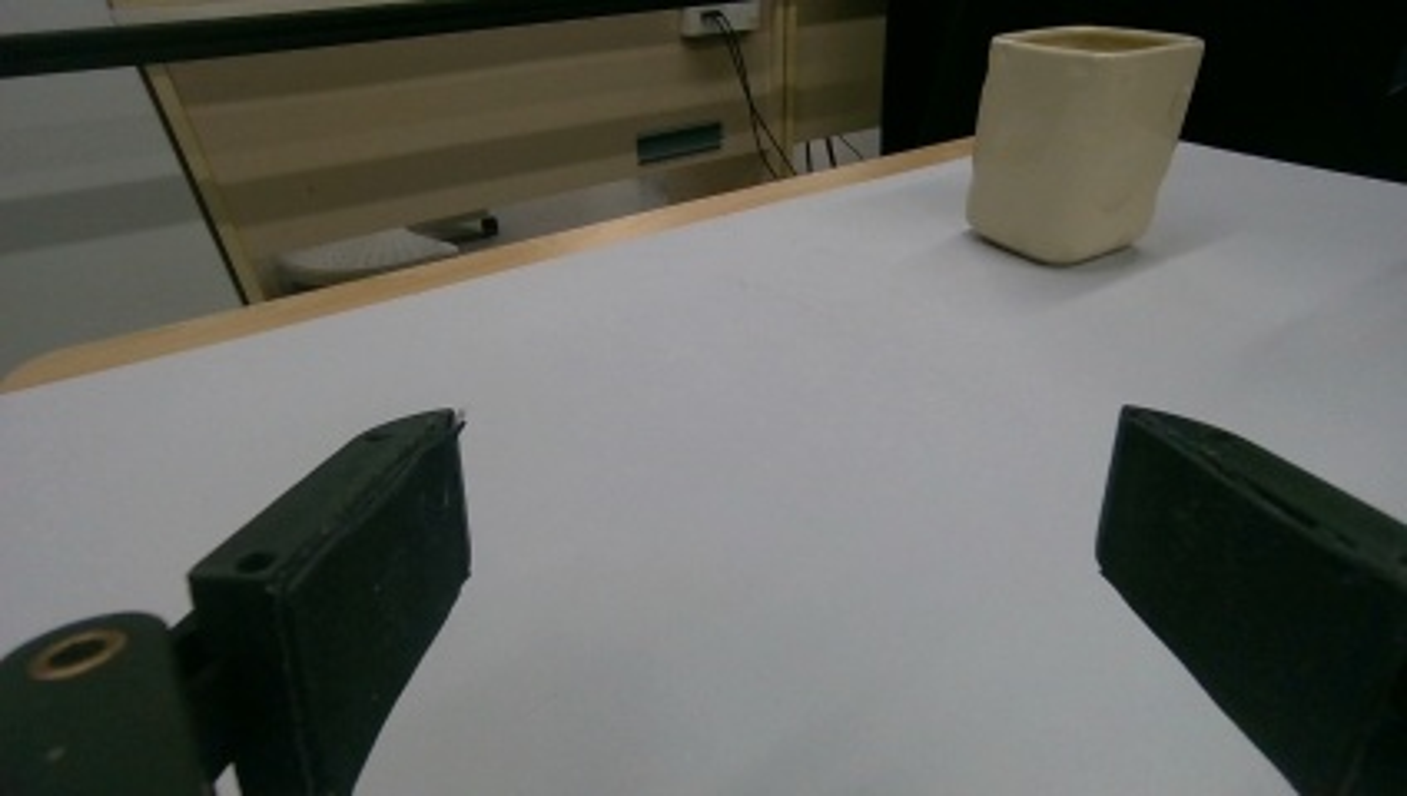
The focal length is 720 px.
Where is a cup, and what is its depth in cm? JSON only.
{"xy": [1086, 91], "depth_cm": 33.7}
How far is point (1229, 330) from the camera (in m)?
0.327
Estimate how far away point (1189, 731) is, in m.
0.170
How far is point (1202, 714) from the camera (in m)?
0.174
